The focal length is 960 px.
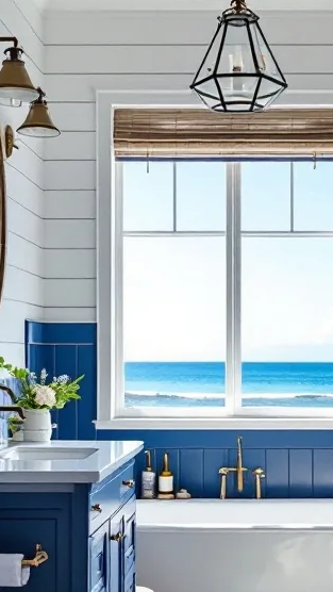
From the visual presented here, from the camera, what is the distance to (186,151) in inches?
198

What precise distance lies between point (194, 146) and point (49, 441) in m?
1.82

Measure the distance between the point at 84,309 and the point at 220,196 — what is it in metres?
0.93

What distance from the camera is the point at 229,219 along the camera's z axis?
16.6 ft

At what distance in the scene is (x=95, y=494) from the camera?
9.49 feet

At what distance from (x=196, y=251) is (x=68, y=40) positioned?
139 centimetres

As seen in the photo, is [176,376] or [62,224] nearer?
[62,224]

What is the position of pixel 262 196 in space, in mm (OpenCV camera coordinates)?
(525, -543, 5296)

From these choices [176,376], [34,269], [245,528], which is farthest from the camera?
[176,376]

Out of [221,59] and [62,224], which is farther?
[62,224]

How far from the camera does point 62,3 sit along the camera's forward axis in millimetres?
4980

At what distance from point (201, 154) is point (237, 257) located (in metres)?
0.56

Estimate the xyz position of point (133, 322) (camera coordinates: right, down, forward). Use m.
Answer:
(-0.24, 0.19, 6.96)

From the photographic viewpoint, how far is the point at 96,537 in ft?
9.66

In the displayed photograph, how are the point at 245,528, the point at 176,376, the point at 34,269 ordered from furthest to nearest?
1. the point at 176,376
2. the point at 34,269
3. the point at 245,528

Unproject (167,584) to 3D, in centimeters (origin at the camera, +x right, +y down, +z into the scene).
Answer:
(0, 124, 411)

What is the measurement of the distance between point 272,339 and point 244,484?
691 centimetres

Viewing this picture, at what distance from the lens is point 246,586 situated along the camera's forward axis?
4.07 meters

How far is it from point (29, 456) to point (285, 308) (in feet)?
14.8

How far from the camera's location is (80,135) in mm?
5014

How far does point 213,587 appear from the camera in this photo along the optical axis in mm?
4074

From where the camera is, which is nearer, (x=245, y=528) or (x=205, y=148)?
(x=245, y=528)

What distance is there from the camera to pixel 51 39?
5028 mm
